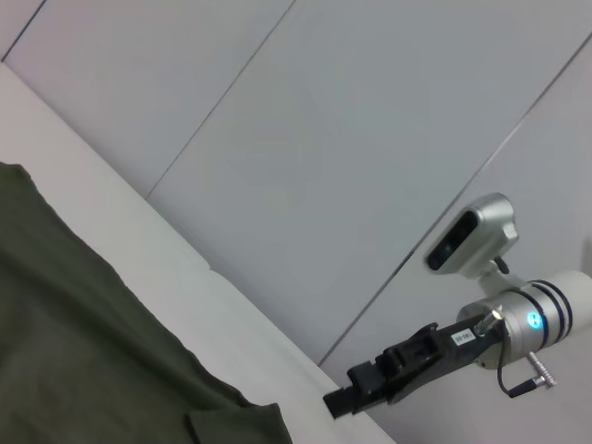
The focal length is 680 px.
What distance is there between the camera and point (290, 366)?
32.28 inches

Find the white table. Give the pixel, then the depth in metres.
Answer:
[188, 262], 0.902 metres

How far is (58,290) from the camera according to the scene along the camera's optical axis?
1.708 ft

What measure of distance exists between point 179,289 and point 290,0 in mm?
481

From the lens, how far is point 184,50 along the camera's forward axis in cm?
105.3

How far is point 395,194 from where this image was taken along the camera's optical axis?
918mm

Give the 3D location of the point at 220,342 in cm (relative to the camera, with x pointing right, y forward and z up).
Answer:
(-8.0, 72.4, -12.8)

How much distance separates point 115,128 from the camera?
1080mm

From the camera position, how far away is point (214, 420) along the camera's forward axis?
0.513 metres

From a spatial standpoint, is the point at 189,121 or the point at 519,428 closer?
the point at 519,428

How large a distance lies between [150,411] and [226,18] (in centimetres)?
70.8

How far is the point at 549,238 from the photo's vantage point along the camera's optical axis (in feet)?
2.786

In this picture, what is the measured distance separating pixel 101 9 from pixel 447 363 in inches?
32.60

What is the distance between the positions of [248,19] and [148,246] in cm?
39.8

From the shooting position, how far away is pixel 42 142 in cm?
91.2

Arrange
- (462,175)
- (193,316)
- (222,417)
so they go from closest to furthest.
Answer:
(222,417), (193,316), (462,175)

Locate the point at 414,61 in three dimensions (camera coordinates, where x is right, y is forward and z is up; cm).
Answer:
(16.1, 92.9, 21.9)

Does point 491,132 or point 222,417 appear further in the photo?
point 491,132
